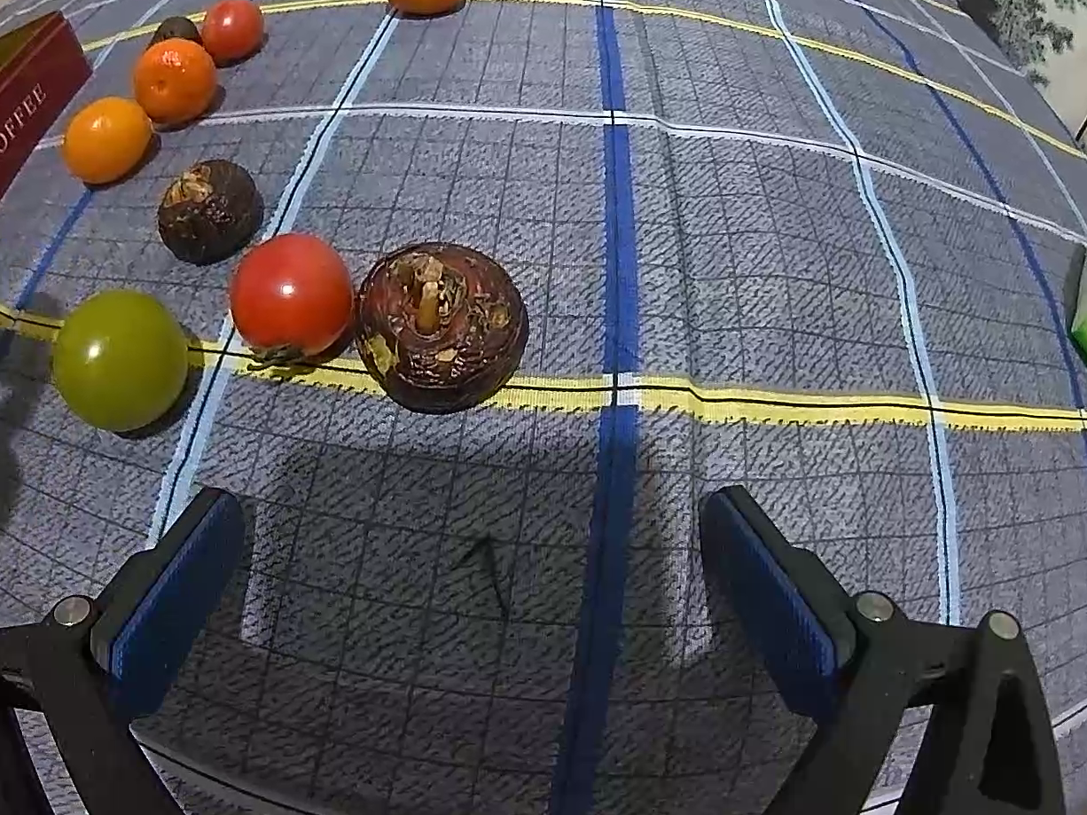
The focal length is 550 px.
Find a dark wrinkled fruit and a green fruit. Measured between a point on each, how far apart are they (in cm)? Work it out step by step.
Dark wrinkled fruit: pixel (440, 333), depth ≈ 11.5 cm
Green fruit: pixel (120, 353), depth ≈ 10.9 cm
Gap in the image plane ≈ 7.6 cm
Depth gap = 11.5 - 10.9 = 0.6 cm
Distance = √(gap in the image plane² + depth gap²) = √(7.6² + 0.6²) = 7.6 cm
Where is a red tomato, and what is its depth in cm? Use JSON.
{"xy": [292, 293], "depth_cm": 11.8}
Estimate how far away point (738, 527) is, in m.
0.089
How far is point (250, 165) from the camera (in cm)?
18.1
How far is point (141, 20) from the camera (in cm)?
28.9
